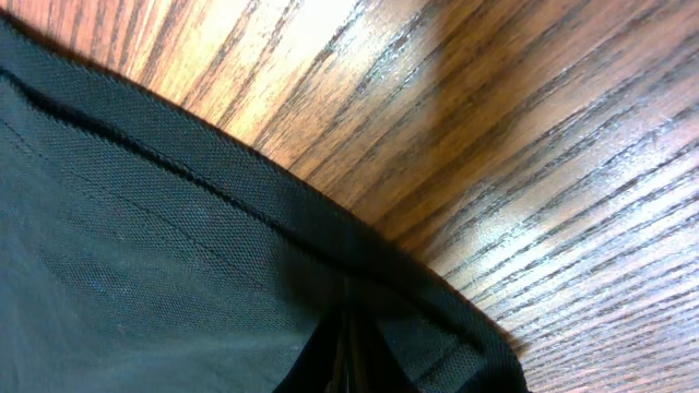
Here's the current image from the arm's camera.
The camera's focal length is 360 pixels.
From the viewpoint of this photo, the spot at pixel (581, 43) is 0.05m away.
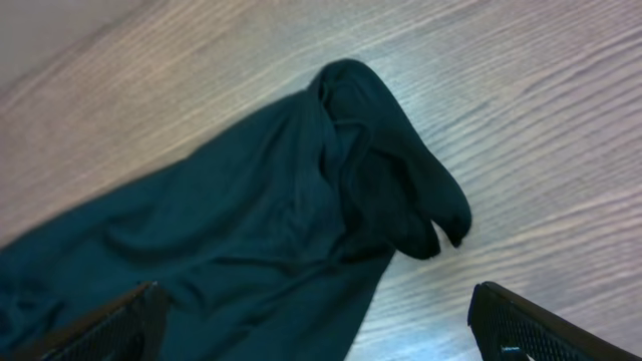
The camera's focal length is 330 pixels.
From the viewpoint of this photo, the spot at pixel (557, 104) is 0.29m away.
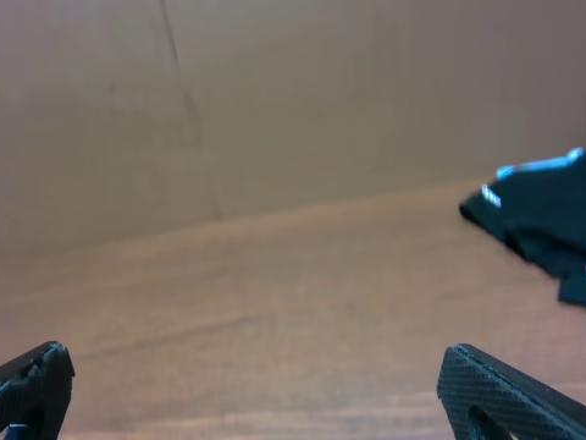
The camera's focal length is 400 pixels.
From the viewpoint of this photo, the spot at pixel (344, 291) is 0.42m away.
